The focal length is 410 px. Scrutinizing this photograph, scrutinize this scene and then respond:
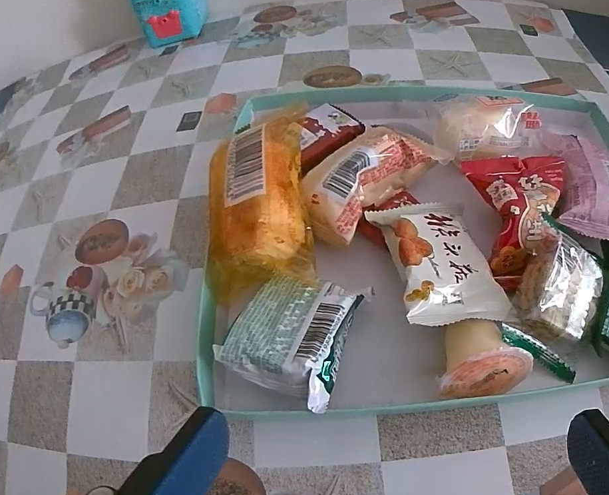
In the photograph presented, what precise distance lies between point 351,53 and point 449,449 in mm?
366

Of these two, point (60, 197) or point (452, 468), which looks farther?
point (60, 197)

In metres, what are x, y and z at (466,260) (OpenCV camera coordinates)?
(0.087, 0.006, 0.208)

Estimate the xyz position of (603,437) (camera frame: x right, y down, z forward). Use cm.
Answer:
(6.7, 4.4, 6.8)

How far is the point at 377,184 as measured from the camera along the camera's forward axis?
24.8 centimetres

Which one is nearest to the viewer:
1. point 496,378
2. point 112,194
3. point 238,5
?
point 496,378

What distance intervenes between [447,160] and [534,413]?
166 mm

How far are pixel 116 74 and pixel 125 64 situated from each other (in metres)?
0.024

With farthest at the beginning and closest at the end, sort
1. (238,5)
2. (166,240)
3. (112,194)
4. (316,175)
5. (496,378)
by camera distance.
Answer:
(238,5) → (112,194) → (166,240) → (316,175) → (496,378)

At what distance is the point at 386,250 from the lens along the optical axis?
25.0cm

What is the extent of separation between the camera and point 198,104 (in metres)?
0.368

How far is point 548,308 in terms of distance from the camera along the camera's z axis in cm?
17.9

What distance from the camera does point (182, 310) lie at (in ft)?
0.827

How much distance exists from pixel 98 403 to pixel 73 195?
0.195 metres

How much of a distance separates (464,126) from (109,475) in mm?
312

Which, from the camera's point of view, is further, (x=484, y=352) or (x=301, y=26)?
(x=301, y=26)

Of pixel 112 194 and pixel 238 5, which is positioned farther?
pixel 238 5

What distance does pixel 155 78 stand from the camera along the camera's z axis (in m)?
0.416

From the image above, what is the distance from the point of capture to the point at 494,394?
178 millimetres

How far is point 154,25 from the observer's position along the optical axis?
1.422ft

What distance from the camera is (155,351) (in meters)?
0.240

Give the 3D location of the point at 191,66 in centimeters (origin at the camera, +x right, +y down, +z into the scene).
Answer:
(-13.4, -20.0, 41.5)

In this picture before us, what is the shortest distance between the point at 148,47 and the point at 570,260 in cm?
52.8
